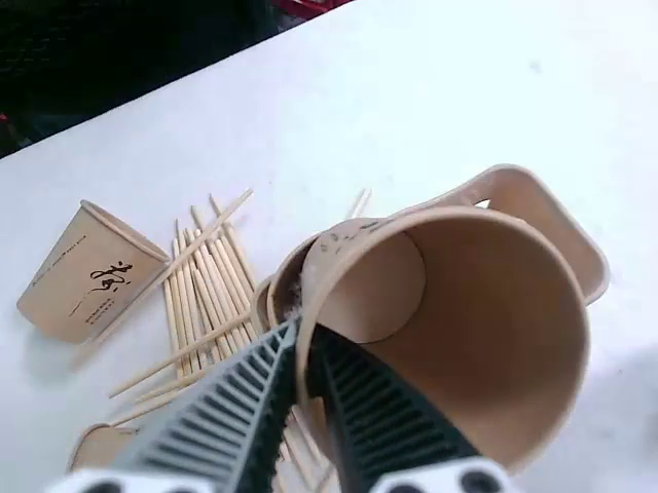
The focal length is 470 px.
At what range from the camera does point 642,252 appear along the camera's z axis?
351 millimetres

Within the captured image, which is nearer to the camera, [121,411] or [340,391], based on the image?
[340,391]

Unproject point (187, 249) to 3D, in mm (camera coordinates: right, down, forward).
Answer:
(-98, 6, 351)

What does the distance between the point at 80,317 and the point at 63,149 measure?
0.141 m

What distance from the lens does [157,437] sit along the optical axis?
84mm

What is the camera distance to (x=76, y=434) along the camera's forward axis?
1.084 ft

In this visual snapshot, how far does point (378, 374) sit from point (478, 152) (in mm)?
306

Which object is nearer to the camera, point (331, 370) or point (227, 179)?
point (331, 370)

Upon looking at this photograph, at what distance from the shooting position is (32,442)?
0.330 m

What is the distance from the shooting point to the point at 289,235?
1.169 ft

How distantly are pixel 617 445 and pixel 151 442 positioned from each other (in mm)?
350

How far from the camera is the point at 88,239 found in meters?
0.299

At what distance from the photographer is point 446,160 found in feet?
1.211

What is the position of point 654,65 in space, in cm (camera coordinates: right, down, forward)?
(27.9, -14.6, 38.6)

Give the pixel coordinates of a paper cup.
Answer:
[463,329]

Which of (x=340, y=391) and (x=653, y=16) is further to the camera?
(x=653, y=16)

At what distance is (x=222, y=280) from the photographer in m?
0.348

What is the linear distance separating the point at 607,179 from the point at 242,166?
284 mm
